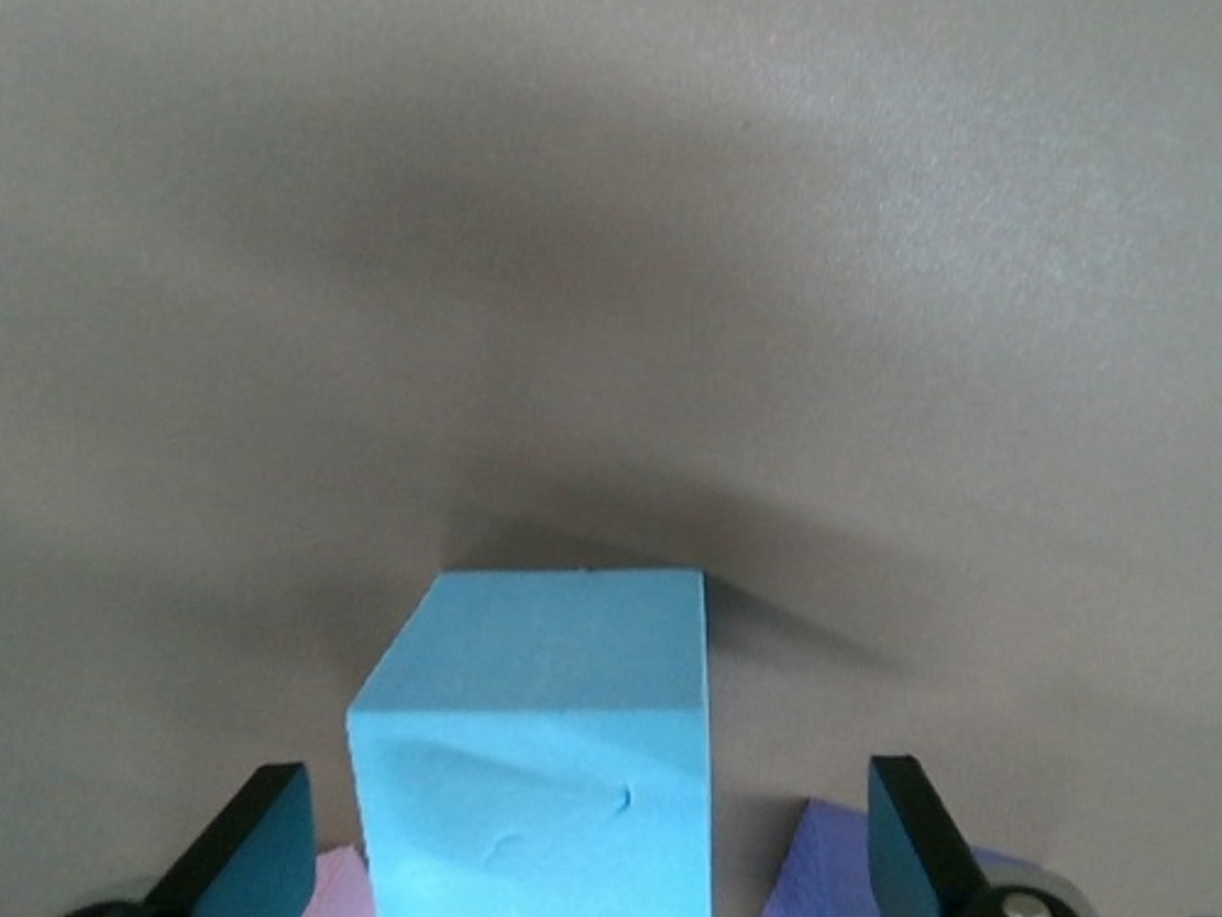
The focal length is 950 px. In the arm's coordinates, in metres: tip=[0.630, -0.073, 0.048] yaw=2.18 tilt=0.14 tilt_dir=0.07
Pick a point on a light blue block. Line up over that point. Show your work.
Light blue block: pixel (531, 720)
Spot straight below the gripper: (591, 776)
Error right in the picture: about -0.009 m
Error up in the picture: about 0.013 m
Picture right, in the arm's axes = (cos(yaw), sin(yaw)) = (cos(2.18), sin(2.18)) = (-0.572, 0.820)
Picture up, in the arm's axes = (-sin(yaw), cos(yaw)) = (-0.820, -0.572)
Move = error right * picture right + error up * picture up = -0.009 * (-0.572, 0.820) + 0.013 * (-0.820, -0.572) = (-0.006, -0.015) m
Goal = tip + move = (0.630, -0.073) + (-0.006, -0.015) = (0.624, -0.088) m
Distance to move = sqrt((-0.006)^2 + (-0.015)^2) = 0.016 m
Already lined up (within 0.02 m)? 0.016 < 0.02, so yes
